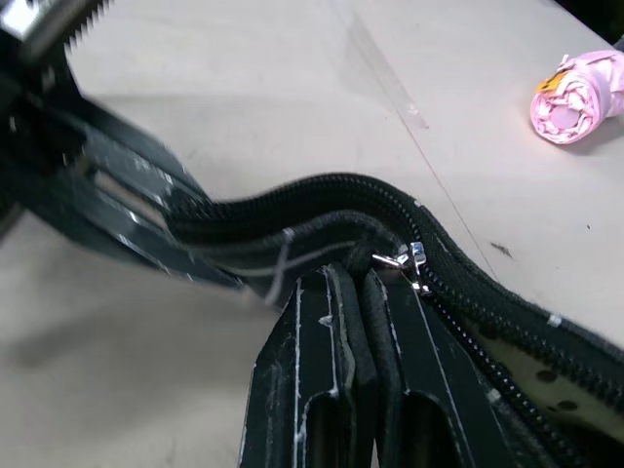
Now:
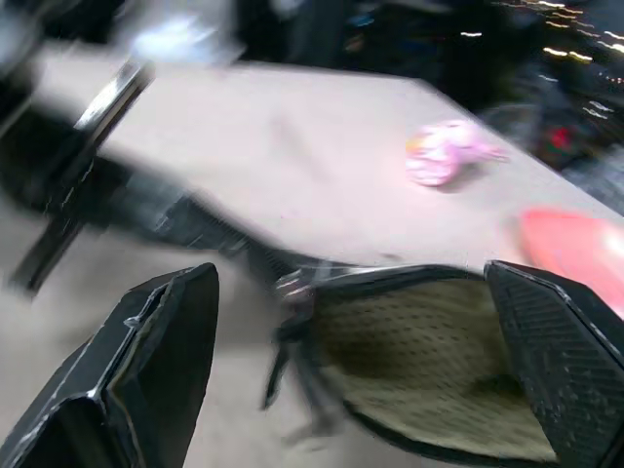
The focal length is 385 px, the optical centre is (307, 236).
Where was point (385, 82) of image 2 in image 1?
out of view
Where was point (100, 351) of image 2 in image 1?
on the gripper
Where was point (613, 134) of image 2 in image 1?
out of view
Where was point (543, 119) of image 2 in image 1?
out of view
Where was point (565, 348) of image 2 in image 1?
on the gripper
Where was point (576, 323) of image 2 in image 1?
on the gripper
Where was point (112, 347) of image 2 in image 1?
on the gripper
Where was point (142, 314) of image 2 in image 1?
on the gripper
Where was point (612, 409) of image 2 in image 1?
on the gripper
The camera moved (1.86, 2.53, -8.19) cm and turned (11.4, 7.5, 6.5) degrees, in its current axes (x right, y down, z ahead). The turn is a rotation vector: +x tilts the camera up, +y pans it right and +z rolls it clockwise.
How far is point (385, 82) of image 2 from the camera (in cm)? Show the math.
In image 1: out of view, so can't triangulate
Depth by eye ≈ 82.0 cm
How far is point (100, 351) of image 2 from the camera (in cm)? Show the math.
In image 1: it moves with the camera, so can't triangulate
Depth by eye ≈ 6.1 cm
